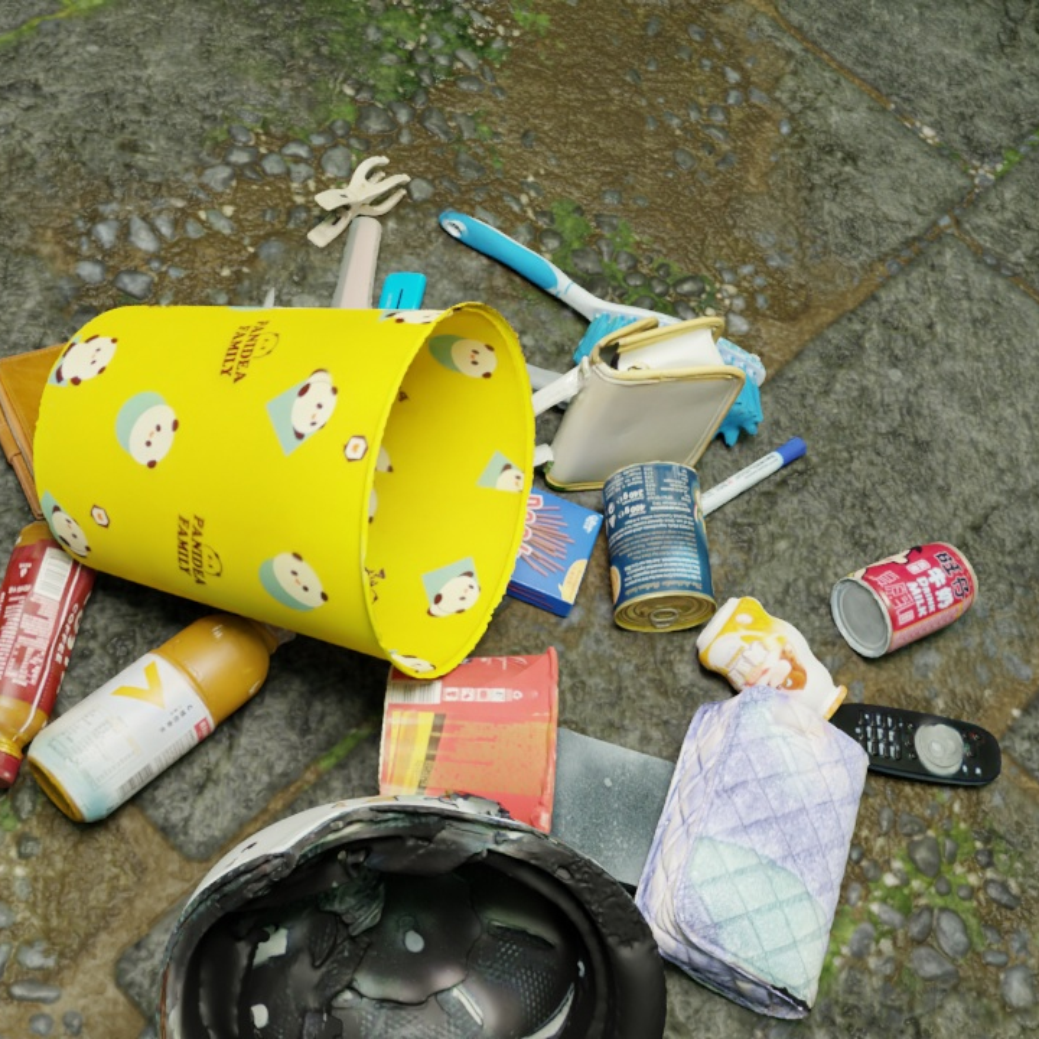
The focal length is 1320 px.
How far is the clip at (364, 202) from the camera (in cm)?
112.0
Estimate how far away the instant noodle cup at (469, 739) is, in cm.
86.6
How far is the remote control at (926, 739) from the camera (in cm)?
98.6
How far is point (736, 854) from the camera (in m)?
0.856
